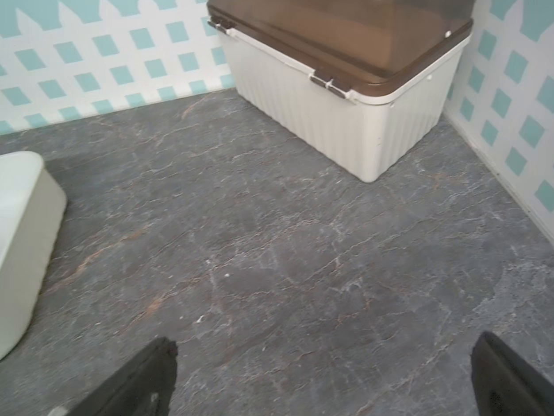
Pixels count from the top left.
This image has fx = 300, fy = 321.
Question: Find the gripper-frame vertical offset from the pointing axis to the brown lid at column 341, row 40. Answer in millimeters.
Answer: For the arm to point straight at the brown lid at column 341, row 40, its up/down shift in gripper coordinates is 81 mm up.

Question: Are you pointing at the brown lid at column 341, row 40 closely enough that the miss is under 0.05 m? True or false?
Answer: false

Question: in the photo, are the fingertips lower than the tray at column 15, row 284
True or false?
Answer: True.

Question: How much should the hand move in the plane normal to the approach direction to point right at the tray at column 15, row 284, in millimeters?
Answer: To line the gripper up with the tray at column 15, row 284 in its own frame, it should move 297 mm to the left and 116 mm down.

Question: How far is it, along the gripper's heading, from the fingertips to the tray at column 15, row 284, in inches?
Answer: Roughly 6.1 in.

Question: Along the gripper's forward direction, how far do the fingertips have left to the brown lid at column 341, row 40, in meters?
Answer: The brown lid at column 341, row 40: 0.258 m.

